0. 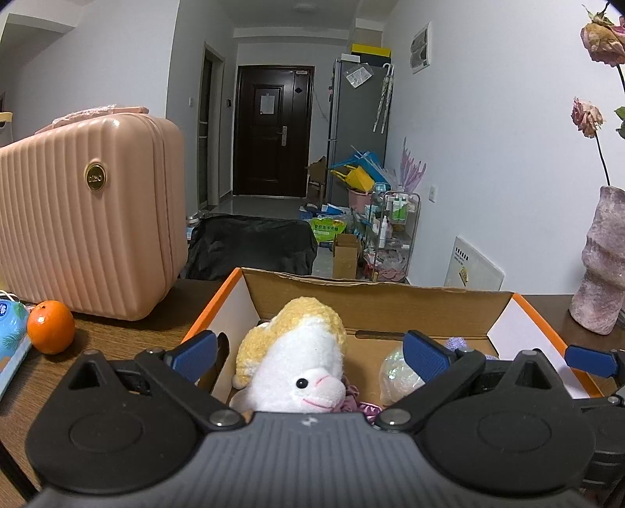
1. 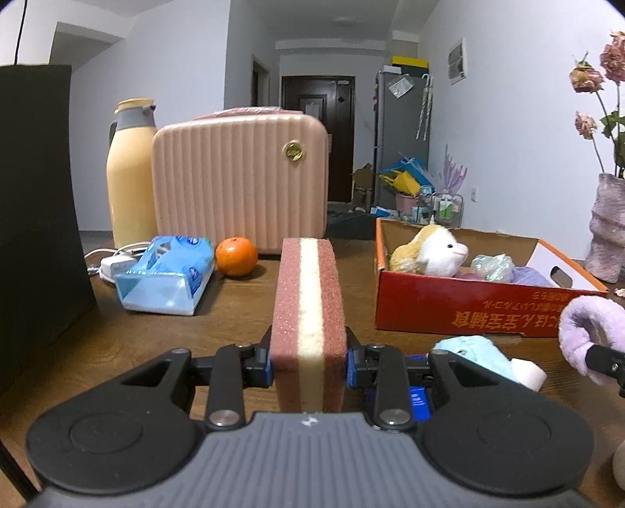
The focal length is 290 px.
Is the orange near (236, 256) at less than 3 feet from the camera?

yes

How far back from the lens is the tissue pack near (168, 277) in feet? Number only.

1

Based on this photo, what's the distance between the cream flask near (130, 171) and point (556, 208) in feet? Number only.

5

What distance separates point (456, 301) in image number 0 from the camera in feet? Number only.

1

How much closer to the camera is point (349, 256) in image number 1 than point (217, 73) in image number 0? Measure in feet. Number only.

9

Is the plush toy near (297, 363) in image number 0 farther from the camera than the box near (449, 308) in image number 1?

no

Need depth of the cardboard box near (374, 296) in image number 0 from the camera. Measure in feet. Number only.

1

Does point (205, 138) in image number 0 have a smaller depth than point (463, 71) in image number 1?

no

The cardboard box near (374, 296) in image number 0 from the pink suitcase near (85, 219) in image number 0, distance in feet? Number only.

1

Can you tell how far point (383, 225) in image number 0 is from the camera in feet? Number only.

6

